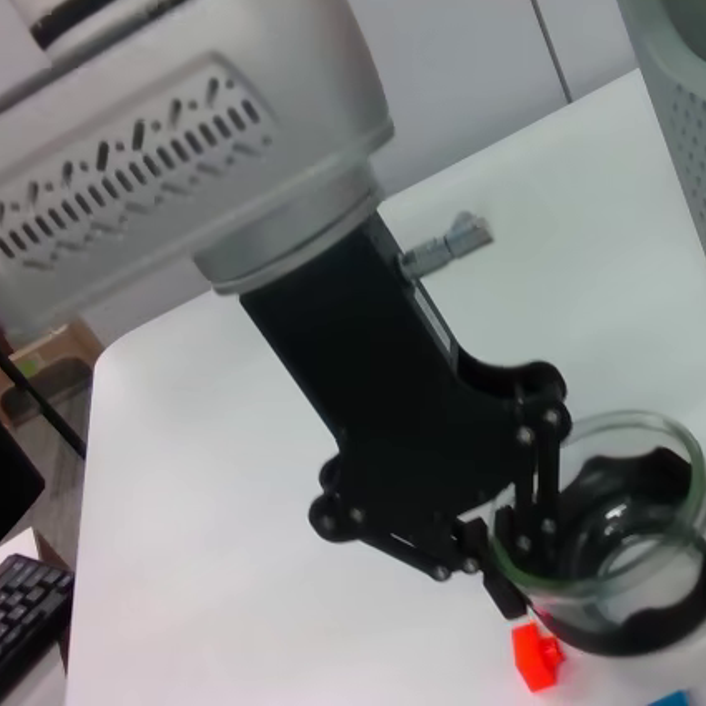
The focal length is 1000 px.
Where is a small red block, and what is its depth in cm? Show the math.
Position in the image: (535, 655)
Edges: (515, 665), (559, 643)
Size in pixels = sqrt((559 - 515)**2 + (665 - 643)**2) = 49 px
True size ~ 1.7 cm
Depth = focal length * true size / size in pixels = 1000 * 1.7 / 49 = 34.7 cm
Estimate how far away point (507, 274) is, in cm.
56.1
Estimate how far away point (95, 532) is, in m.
0.520
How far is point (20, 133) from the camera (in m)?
0.209
